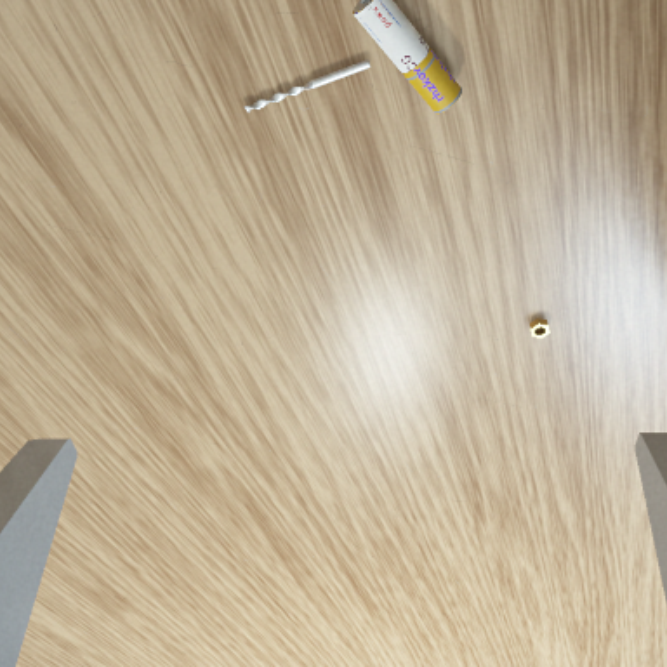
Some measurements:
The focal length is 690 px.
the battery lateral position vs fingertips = right by 1.0 cm
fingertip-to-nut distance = 26.1 cm
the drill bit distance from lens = 27.6 cm
